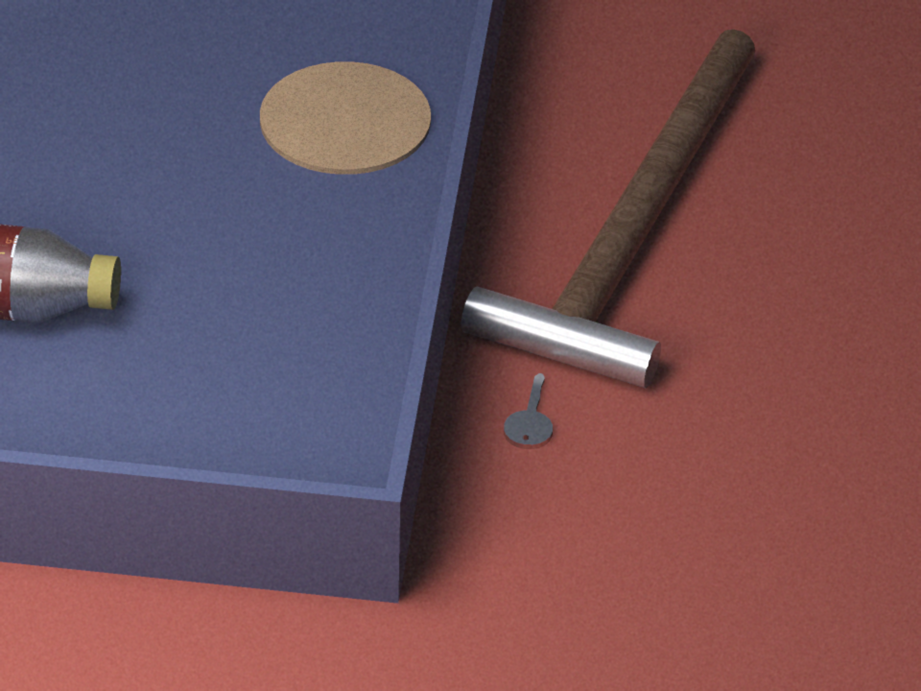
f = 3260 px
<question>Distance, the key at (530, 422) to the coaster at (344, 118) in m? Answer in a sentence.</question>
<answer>The coaster at (344, 118) lies at a distance from the key at (530, 422) of about 0.28 m.</answer>
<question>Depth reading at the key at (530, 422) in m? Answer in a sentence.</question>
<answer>The camera's distance to the key at (530, 422) comes out to 1.79 m.</answer>
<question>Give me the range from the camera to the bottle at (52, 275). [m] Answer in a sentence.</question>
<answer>The distance between the lens and the bottle at (52, 275) is 1.80 m.</answer>
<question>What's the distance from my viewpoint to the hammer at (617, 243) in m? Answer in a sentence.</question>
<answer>The hammer at (617, 243) sits 1.87 m from the camera.</answer>
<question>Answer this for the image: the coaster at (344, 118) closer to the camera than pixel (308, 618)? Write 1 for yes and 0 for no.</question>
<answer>0</answer>
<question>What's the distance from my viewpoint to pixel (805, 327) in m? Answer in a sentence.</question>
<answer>The distance from the camera to pixel (805, 327) is 1.85 m.</answer>
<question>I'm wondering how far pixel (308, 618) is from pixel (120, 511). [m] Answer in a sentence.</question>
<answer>The direct distance between pixel (120, 511) and pixel (308, 618) works out to 0.11 m.</answer>
